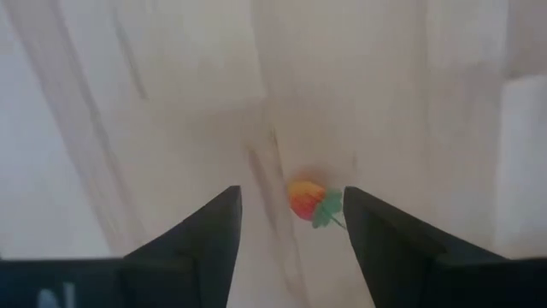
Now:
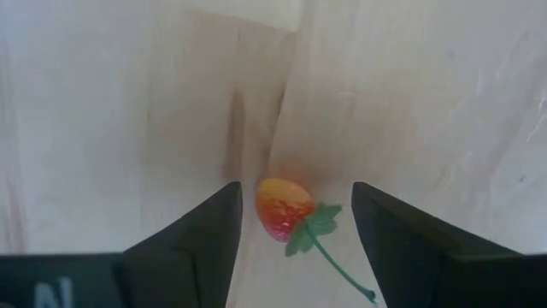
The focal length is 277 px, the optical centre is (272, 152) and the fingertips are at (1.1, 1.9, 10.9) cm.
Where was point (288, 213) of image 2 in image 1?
[311, 203]
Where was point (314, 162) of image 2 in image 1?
[315, 166]
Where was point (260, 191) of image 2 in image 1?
[289, 191]
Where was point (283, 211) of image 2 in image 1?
[308, 203]
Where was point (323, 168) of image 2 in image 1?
[324, 169]
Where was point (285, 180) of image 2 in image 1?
[302, 183]
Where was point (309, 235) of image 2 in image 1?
[326, 214]
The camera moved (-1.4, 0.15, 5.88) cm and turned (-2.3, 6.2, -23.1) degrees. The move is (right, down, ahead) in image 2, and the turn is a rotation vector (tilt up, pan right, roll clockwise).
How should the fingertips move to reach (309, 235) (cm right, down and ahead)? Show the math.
Same point in image 1: (326, 214)
Lens distortion: small
With the camera's turn undone = (326, 214) rotated by (2.3, -6.2, 23.1) degrees = (270, 212)
Disparity in x = 270 − 309 = -39 px
Pixels from centre = 270 − 272 = -2 px
Depth = (focal length × move right − pixels from centre × move ahead) / disparity = (277 × (-1.4) − (-2) × 5.88) / (-39) = (-387.8 − (-11.76)) / (-39) = -376.04 / (-39) = 9.6 cm
Right of the camera = (x − centre x) × depth / focal length = (309 − 272) × 9.6 / 277 = 1.3 cm
Down from the camera = (y − centre y) × depth / focal length = (235 − 152) × 9.6 / 277 = 2.9 cm
From the fingertips = (right, down, depth) − fingertips = (1.3, 2.9, 9.6) − (1.1, 1.9, 10.9) = (0.2, 1.0, -1.3) cm
Is that point where the fingertips would close? yes
